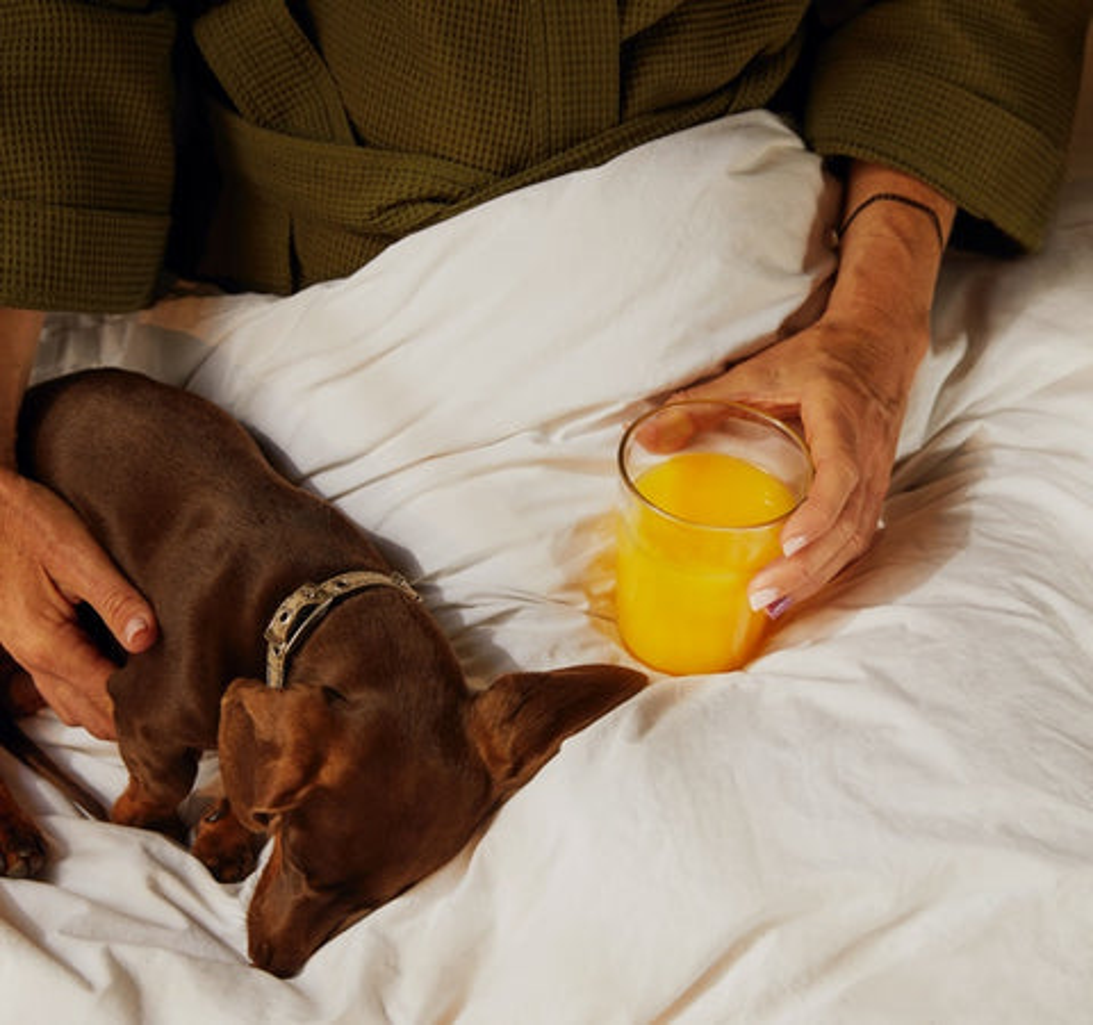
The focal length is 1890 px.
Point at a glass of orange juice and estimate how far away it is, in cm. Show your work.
Pixel: (702, 529)
Endpoints: (672, 673), (727, 404)
Size in the image = √((727 − 672)² + (673 − 404)²) = 275 px
True size ≈ 11.0 cm
Distance = focal length × true size / size in the image = 1890 × 11.0 / 275 = 75.6 cm
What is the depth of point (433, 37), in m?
0.771
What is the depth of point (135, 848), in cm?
73.5
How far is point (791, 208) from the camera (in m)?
0.814
